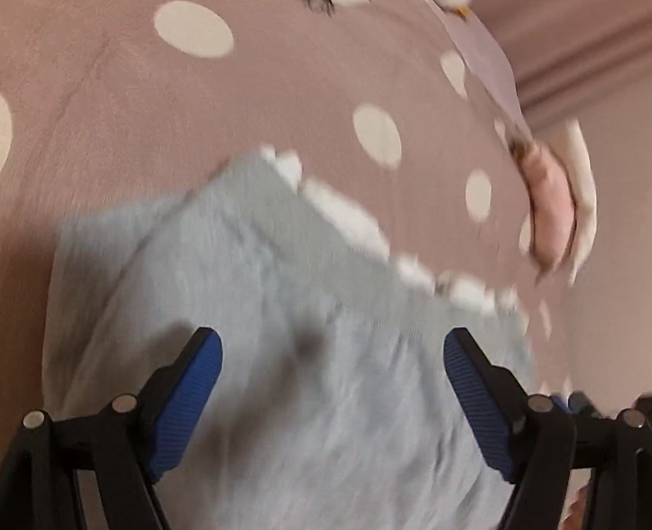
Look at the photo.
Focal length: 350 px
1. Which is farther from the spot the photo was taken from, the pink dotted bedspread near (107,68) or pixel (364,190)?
Pixel (364,190)
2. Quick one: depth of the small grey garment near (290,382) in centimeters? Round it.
17 centimeters
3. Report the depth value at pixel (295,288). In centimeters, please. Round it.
19 centimeters
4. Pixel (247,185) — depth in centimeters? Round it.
18 centimeters
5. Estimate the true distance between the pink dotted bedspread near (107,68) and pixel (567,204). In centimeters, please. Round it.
66 centimeters
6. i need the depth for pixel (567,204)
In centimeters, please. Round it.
51 centimeters
